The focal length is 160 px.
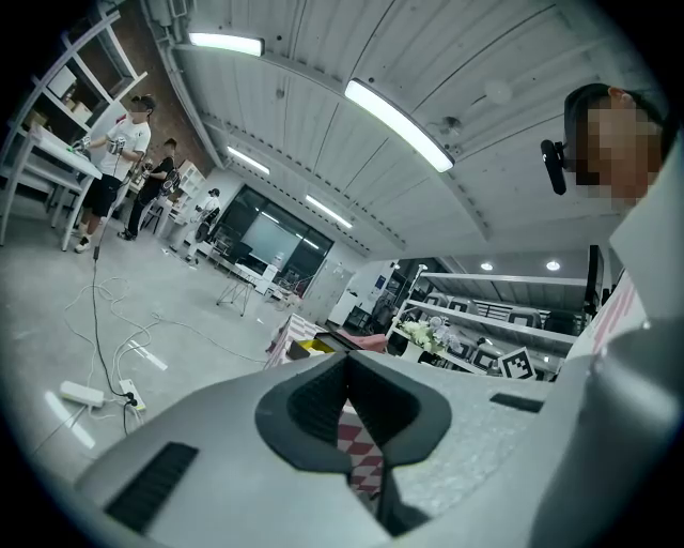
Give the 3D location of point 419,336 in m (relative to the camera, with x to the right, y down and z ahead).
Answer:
(0.311, 0.262, 0.602)

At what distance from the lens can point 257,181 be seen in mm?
4080

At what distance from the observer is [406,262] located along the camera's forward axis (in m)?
5.351

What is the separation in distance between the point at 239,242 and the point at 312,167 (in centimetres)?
286.3

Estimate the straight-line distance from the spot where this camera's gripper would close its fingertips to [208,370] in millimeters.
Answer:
1532

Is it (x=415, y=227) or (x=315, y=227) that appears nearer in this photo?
(x=415, y=227)

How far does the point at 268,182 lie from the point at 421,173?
14.014 ft

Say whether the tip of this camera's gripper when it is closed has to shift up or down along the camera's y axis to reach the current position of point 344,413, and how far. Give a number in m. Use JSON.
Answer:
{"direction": "down", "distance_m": 0.333}

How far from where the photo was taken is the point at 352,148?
202.1 cm

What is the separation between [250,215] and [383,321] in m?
5.207

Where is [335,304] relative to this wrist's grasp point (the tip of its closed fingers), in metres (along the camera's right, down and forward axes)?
(-0.252, 0.873, 4.523)

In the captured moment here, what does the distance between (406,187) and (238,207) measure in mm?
4446

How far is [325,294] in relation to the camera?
14.986 ft

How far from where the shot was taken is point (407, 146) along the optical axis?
54.90 inches

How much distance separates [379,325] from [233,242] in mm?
5132

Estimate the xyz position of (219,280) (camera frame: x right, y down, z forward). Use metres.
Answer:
(-2.665, 0.178, 2.984)

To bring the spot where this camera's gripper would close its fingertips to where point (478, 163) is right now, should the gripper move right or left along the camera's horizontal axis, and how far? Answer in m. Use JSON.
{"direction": "right", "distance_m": 1.453}

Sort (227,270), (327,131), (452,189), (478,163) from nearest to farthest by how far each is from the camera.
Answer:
(478,163), (452,189), (327,131), (227,270)

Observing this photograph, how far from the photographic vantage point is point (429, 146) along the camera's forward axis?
1138 millimetres

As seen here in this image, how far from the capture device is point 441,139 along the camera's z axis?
4.149 feet

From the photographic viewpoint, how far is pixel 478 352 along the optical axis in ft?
3.739

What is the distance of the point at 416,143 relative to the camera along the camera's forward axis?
1.189m

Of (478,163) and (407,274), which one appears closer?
(478,163)

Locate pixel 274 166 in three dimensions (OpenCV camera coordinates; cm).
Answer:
(-171.1, -262.7, 339.5)

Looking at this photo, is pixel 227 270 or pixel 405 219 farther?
pixel 227 270

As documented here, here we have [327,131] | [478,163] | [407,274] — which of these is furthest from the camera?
[407,274]

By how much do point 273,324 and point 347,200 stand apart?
2894 millimetres
